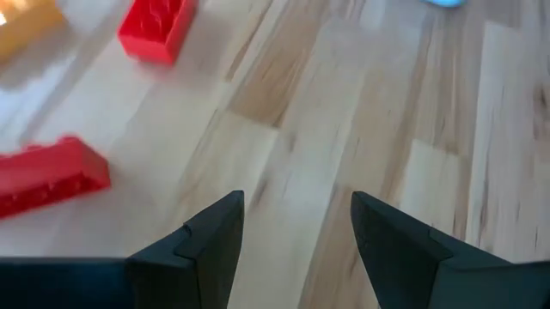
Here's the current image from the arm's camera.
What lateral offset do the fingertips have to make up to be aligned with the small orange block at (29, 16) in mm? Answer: Left by 169 millimetres
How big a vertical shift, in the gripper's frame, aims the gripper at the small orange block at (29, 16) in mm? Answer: Up by 80 millimetres
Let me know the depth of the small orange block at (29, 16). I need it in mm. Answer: 177 millimetres
